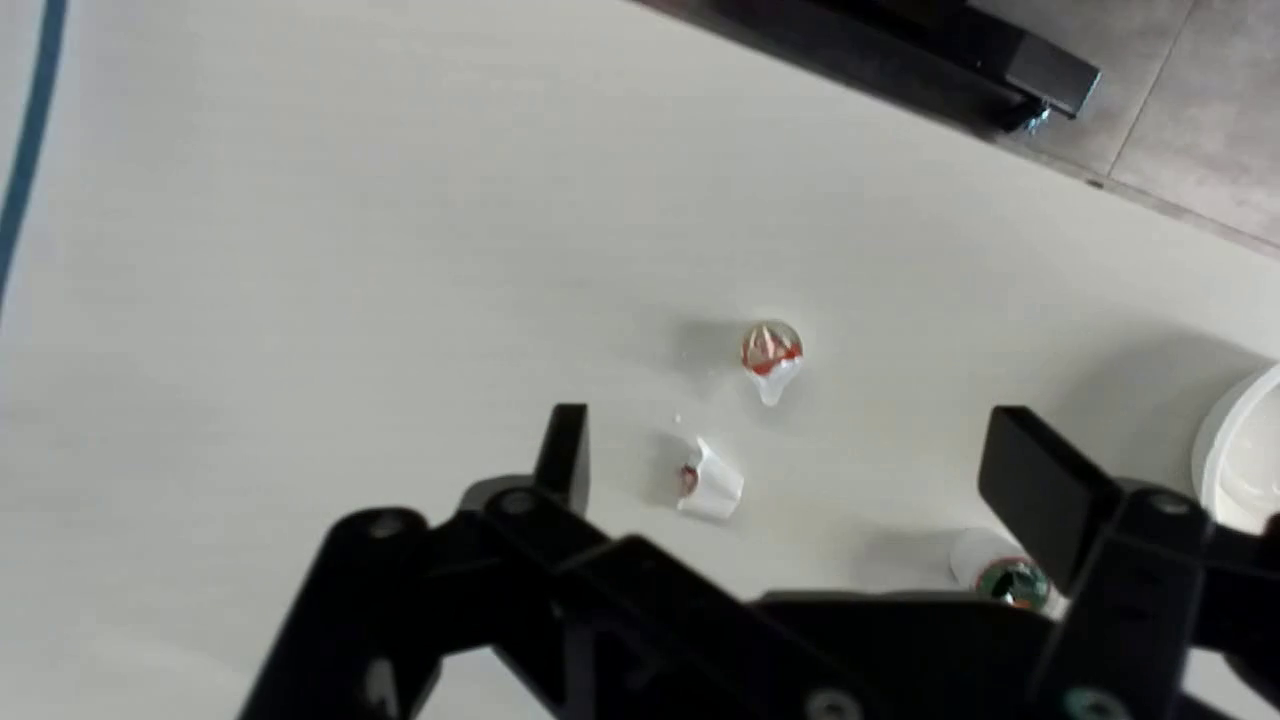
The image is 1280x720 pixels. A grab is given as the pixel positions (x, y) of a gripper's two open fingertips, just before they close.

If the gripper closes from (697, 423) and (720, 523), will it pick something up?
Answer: Yes

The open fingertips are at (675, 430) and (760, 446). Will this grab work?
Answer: No

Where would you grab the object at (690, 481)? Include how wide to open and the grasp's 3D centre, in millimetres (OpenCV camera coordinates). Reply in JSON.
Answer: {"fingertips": [[648, 469], [772, 497]], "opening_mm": 75, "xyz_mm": [38, 72, 434]}

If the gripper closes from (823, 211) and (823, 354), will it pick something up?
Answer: No

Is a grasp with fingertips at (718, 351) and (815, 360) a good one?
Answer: Yes

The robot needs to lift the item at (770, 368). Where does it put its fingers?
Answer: [[722, 359], [812, 361]]

